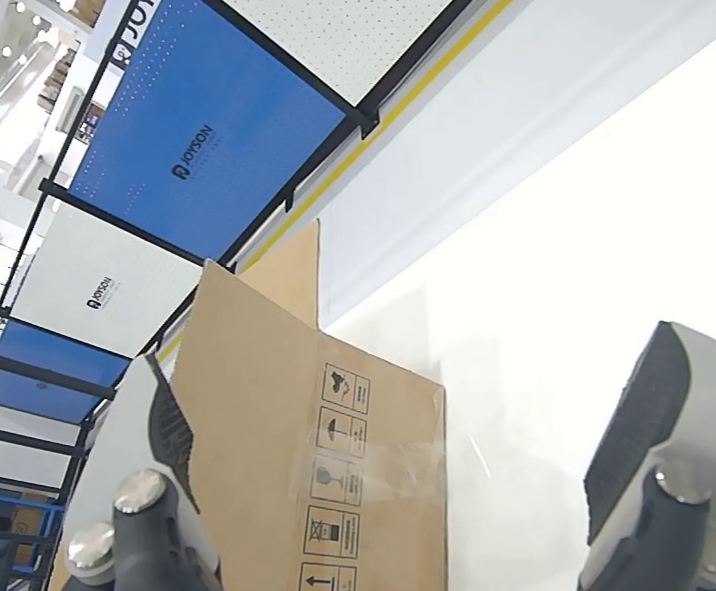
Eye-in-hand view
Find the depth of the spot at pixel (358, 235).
2206 millimetres
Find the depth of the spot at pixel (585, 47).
1469 millimetres
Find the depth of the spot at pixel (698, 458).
72 millimetres
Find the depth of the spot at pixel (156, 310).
3804 millimetres
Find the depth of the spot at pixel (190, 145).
2799 millimetres
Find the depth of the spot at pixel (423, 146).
2047 millimetres
